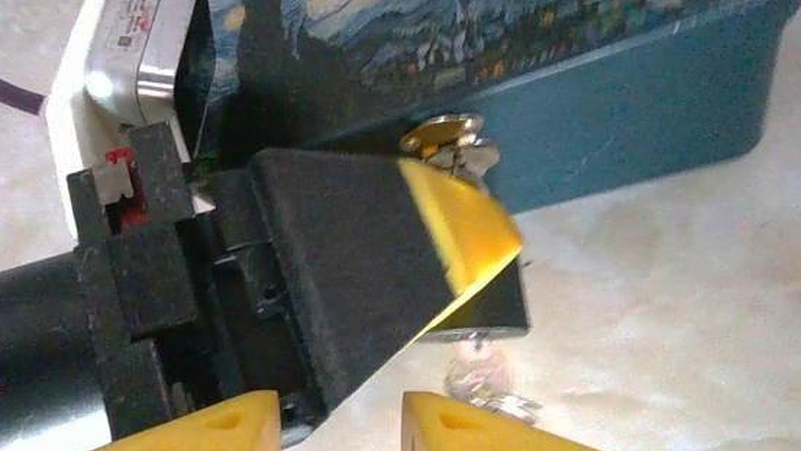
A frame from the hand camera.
Q: Judging by the picture, is the key at [490, 386] right of the gripper or left of it?
A: Right.
Q: Can you tell me whether moving the gripper 4 cm forward would bring its fingertips beyond the key at [490, 386]?
A: No.
Q: In the camera image, which side of the gripper is the padlock at [456, 138] on: left or right?
A: Right.
Q: which vertical way in the frame should the gripper move to line up with the padlock at [456, 138]?
A: Up.
Q: Does 9.7 cm of forward motion undershoot the padlock at [456, 138], in terms of where the gripper's fingertips end up?
A: No.
Q: In the photo, compared with the padlock at [456, 138], is the key at [490, 386] down or up?
A: Down.
